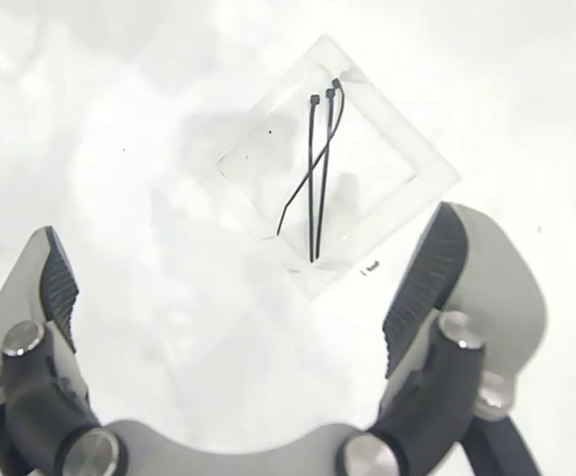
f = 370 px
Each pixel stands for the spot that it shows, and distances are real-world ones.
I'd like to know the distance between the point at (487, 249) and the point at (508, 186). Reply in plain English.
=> The distance is about 0.155 m.
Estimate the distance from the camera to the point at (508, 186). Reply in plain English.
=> About 0.219 m from the camera.
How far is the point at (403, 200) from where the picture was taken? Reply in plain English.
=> I'd say 0.220 m.
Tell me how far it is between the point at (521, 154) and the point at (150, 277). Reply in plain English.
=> It's about 0.226 m.
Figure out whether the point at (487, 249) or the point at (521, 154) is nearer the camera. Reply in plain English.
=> I'd say the point at (487, 249).
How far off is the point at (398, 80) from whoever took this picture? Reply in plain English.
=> The point at (398, 80) sits about 0.204 m away.
